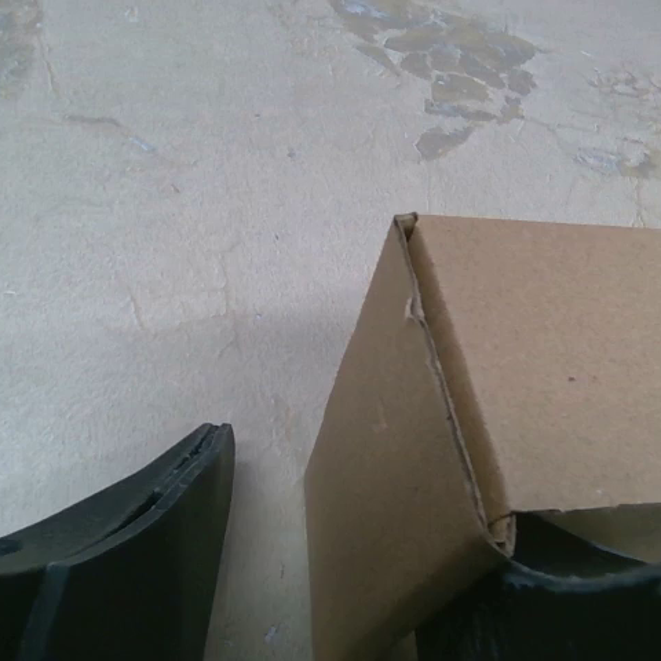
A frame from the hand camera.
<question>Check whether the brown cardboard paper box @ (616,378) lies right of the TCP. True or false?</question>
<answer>True</answer>
